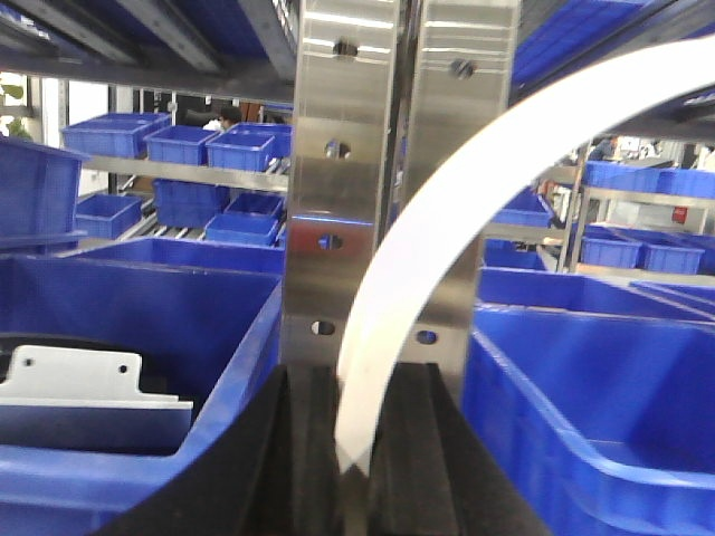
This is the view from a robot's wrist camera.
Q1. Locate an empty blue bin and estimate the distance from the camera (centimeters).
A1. (603, 369), 67 cm

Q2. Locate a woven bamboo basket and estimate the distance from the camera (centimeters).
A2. No woven bamboo basket in view, so I can't say.

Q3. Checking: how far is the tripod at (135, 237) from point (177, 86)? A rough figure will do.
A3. I don't see the tripod anywhere in the frame.

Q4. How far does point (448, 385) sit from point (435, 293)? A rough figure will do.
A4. approximately 5 cm

